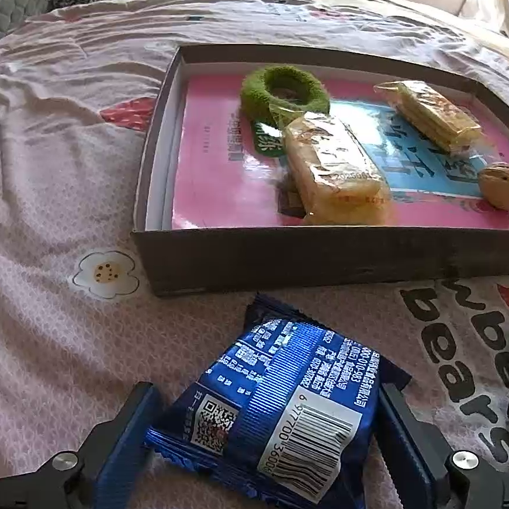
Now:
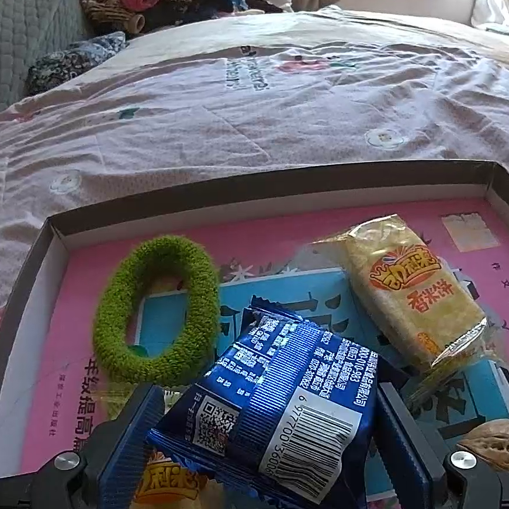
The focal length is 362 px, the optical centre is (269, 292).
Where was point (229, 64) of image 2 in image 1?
[266, 5]
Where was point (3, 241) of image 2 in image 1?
[104, 73]
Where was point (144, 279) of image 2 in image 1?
[269, 85]
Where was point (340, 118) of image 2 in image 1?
[370, 46]
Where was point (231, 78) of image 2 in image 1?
[273, 12]
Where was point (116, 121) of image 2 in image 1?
[185, 21]
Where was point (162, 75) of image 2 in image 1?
[208, 3]
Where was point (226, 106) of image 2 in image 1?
[282, 24]
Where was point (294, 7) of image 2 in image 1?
out of view
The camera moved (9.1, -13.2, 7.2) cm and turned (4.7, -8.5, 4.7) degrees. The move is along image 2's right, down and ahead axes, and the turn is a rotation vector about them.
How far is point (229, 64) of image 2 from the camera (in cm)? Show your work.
Same point in image 1: (266, 5)
Lens distortion: too large to triangulate
Depth ≈ 46.6 cm
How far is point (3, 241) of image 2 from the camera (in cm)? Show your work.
Same point in image 1: (104, 73)
Lens distortion: too large to triangulate
Depth ≈ 23.7 cm
